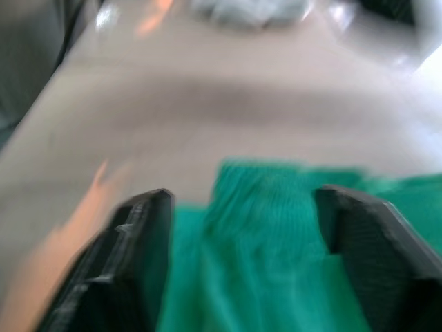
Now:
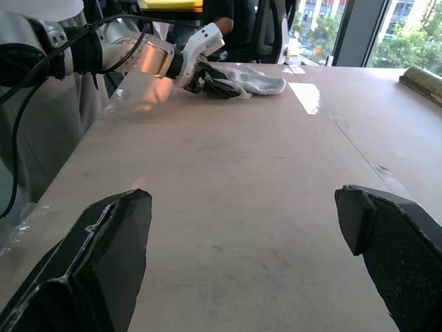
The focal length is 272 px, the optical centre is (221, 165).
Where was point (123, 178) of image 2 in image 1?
[103, 144]
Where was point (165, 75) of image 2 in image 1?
out of view
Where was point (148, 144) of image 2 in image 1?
[140, 90]
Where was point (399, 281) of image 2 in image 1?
on the gripper
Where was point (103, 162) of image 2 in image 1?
[78, 118]
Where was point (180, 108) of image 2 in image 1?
[185, 37]
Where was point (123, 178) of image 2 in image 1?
[104, 143]
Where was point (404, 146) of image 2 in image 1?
out of view
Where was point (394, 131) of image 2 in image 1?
out of view
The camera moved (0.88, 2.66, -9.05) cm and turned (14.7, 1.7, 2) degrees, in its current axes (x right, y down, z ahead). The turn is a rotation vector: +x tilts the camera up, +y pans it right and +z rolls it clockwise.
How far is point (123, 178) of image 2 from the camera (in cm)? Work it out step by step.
Match in image 1: (103, 144)
Lens distortion: small
With the camera's turn undone = (103, 144) rotated by (-14.7, -1.7, -2) degrees = (92, 219)
Parallax in y = 219 - 178 = 41 px
Pixels from centre = 219 - 165 = 54 px
Depth = (focal length * move down - pixels from centre * move ahead) / parallax = (272 * 2.66 - 54 * (-9.05)) / 41 = (723.52 - (-488.7)) / 41 = 1212.22 / 41 = 29.6 cm
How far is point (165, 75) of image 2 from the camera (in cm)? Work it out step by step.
Match in image 1: out of view, so can't triangulate
Depth ~ 44.6 cm
